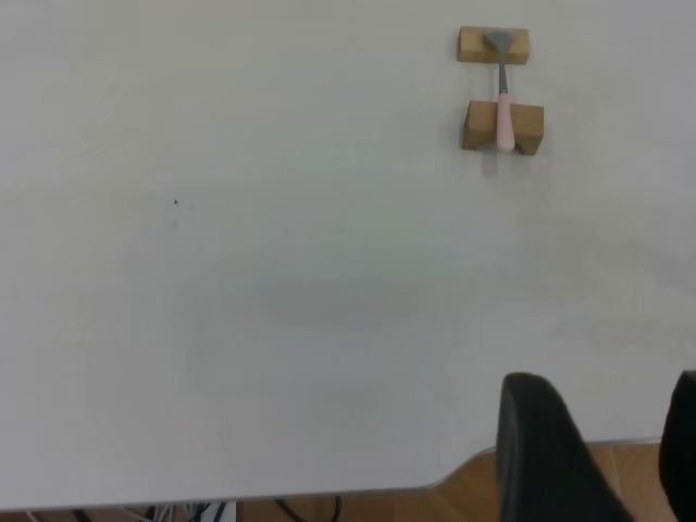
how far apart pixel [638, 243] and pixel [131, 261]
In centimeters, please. 39.7 cm
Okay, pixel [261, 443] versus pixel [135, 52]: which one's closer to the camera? pixel [261, 443]
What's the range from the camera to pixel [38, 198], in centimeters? 54.7 cm
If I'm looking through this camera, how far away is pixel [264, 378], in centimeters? 48.0 cm
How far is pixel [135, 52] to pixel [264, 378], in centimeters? 33.6 cm
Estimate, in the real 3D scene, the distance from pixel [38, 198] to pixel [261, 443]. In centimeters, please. 27.6 cm
